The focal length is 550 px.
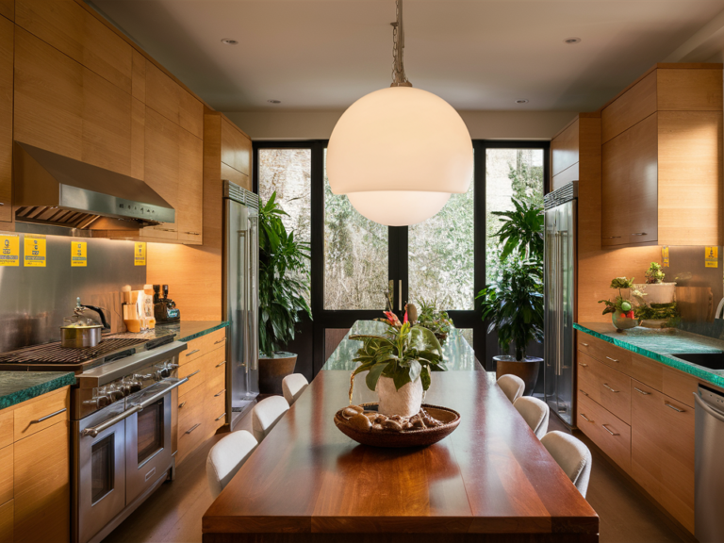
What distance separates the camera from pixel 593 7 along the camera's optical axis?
3.34m

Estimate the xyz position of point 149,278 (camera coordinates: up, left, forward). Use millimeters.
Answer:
(-59, 1766, 4725)

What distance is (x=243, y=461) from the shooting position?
1.89 metres

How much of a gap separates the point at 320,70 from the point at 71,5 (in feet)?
6.70

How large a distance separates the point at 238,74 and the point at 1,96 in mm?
2513

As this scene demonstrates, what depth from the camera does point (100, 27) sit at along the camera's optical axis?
3175mm

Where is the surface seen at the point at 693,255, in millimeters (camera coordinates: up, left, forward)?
(113, -2402, 3842)

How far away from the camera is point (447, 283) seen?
5889 millimetres

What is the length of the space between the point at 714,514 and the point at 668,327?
6.31ft

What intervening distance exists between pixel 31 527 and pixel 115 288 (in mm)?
2133

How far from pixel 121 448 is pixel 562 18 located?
362cm

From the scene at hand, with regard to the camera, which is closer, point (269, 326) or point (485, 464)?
point (485, 464)

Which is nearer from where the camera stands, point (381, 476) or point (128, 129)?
point (381, 476)

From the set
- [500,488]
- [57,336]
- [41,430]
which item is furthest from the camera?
[57,336]

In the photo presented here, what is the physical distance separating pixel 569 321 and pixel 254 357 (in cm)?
288

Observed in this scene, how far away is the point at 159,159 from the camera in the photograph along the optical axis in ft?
12.9

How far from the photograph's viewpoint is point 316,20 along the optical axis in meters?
3.64

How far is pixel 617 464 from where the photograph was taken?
352 centimetres

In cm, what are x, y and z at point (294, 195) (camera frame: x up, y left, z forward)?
(82, 72, 602)

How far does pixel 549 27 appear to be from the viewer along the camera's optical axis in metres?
3.66

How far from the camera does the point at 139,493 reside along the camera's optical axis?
3.04 m

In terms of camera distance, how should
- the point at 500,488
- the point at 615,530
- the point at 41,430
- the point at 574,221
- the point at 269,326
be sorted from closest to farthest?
the point at 500,488, the point at 41,430, the point at 615,530, the point at 574,221, the point at 269,326

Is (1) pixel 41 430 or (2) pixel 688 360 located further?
(2) pixel 688 360
